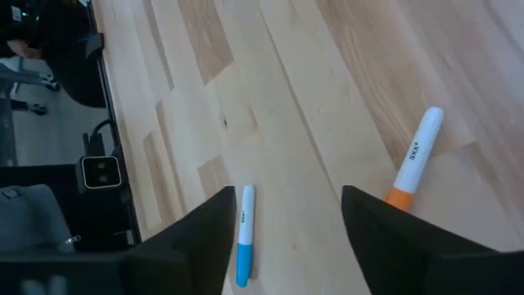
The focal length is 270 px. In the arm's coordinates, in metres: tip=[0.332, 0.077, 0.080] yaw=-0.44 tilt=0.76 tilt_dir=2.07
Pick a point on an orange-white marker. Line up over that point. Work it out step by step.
Orange-white marker: pixel (399, 197)
Where the gripper would land: (356, 183)
Error right in the picture ~ 0.027 m
Error up in the picture ~ -0.007 m
Picture right, in the arm's axes = (cos(yaw), sin(yaw)) = (cos(-0.44), sin(-0.44)) = (0.905, -0.426)
Picture up, in the arm's axes = (-sin(yaw), cos(yaw)) = (0.426, 0.905)
Move = error right * picture right + error up * picture up = 0.027 * (0.905, -0.426) + (-0.007) * (0.426, 0.905) = (0.021, -0.018) m
Target = tip + move = (0.332, 0.077) + (0.021, -0.018) = (0.353, 0.059) m
Distance to move = sqrt(0.021**2 + (-0.018)**2) = 0.028 m
Lined up before moving (within 0.02 m)? 0.028 >= 0.02, so no
